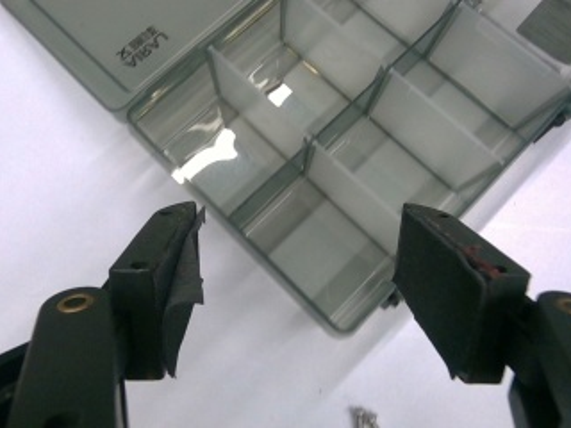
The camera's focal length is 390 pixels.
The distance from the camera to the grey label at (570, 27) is 20.1 centimetres.
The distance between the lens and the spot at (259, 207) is 17.6 centimetres.
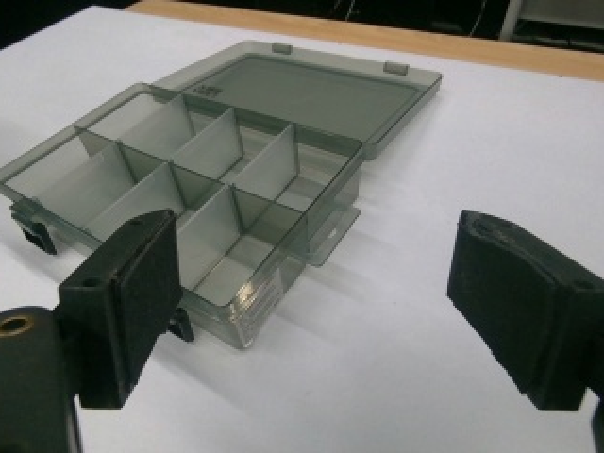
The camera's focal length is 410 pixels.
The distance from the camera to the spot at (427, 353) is 19.4 centimetres.
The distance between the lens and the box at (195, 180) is 23.5 centimetres.
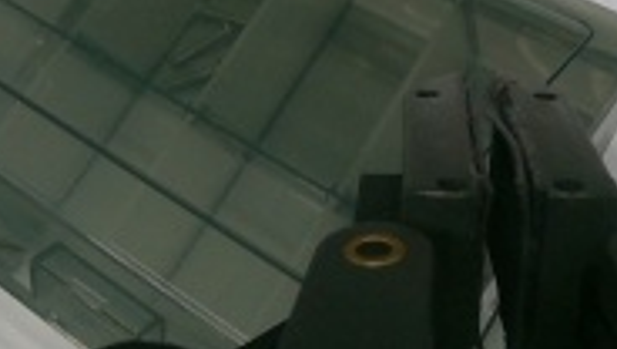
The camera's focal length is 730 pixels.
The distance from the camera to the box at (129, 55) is 24.6 centimetres.
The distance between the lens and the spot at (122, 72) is 24.6 centimetres.
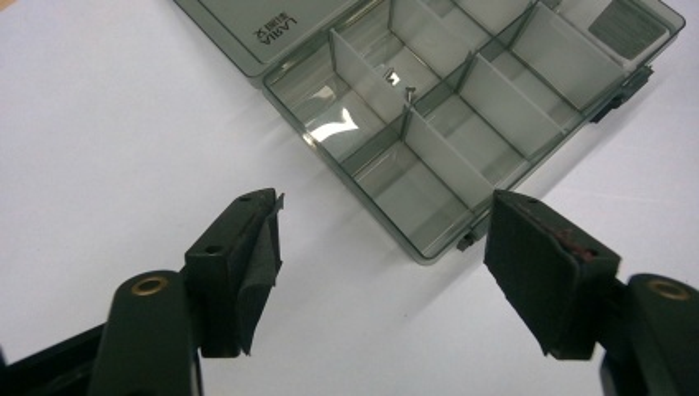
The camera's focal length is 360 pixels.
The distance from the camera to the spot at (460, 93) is 22.7 centimetres.
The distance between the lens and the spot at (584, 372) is 19.0 centimetres.
